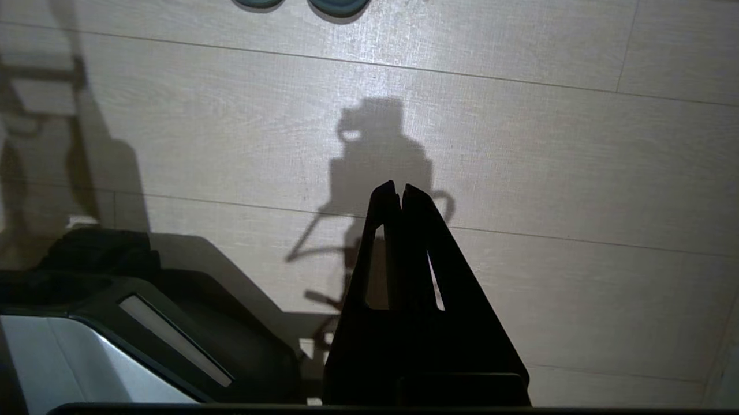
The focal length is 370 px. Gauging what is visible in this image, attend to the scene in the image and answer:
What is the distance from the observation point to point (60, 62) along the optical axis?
458mm

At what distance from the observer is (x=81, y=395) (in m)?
0.281

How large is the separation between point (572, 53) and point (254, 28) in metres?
0.389

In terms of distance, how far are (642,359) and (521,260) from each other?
24.9 cm

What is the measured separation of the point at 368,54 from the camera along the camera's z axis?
45.4 cm

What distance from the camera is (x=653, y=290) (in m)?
0.518

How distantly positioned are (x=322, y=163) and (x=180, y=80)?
0.667 ft

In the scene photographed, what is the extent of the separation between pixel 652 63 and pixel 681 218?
0.689 feet

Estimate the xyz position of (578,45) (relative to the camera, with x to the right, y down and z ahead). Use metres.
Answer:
(0.255, -0.199, 0.449)

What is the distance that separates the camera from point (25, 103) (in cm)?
46.8

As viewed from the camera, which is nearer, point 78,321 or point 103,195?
point 78,321

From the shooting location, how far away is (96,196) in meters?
0.494

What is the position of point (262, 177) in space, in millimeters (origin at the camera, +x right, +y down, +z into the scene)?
(-141, -40, 488)

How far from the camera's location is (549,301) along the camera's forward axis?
1.710 feet

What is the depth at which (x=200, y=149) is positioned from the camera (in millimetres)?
480

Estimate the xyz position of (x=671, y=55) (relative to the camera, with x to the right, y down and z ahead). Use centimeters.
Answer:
(37.1, -18.8, 45.1)

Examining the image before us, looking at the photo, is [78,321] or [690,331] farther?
[690,331]

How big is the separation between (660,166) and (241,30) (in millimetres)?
561

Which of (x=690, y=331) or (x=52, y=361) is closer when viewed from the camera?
(x=52, y=361)

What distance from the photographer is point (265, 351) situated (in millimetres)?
484

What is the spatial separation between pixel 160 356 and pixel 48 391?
0.083 metres
